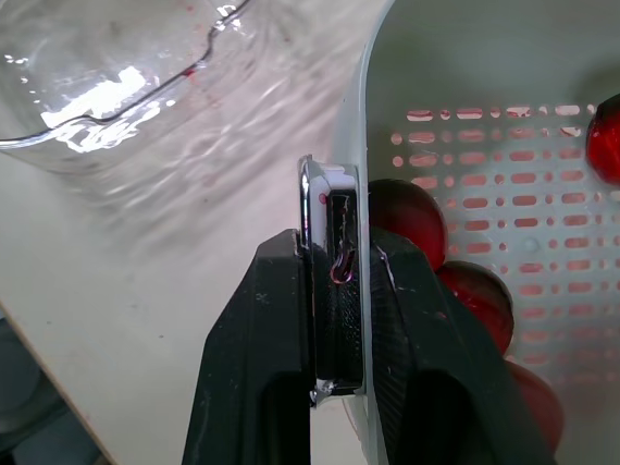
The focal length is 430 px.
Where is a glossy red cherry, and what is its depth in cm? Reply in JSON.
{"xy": [478, 288], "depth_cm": 12.2}
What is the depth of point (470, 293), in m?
0.120
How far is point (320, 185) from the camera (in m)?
0.077
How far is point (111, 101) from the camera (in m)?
0.220
